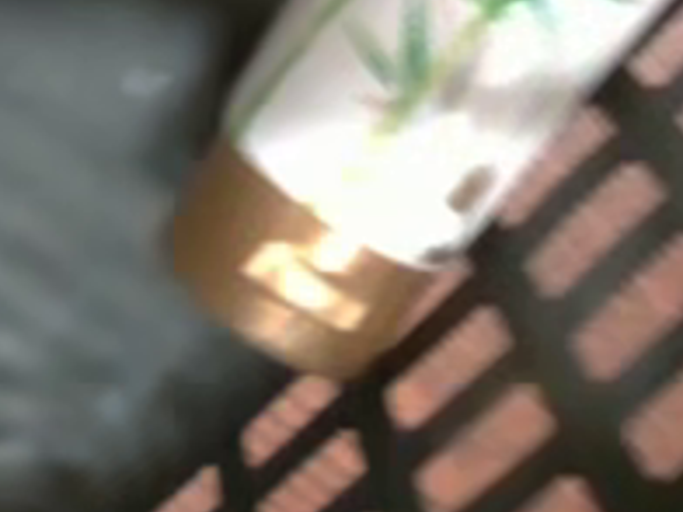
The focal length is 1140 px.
distance from camera to pixel 409,273? A rough figure will do. Tell me briefly.
Answer:
I'd estimate 197 mm.
Looking at this photo, what's the depth of pixel 214,426? A rough figure will do. Tell me briefly.
Answer:
It's 249 mm away.
i need the depth for pixel 186,454
A rough figure will do. Tell me briefly.
Answer:
252 mm or so.
closest to cam between pixel 47,311 and pixel 339,193? Tell me briefly.
Answer:
Pixel 339,193 is closest.
Can you tell how far pixel 601,193 is from the camera? A rough figure will do. Tell me briefly.
Answer:
The depth is 198 mm.
Estimate how far from the lens pixel 576,332 is. A rough figure will do. Tell me briefly.
Answer:
Somewhere near 184 mm.
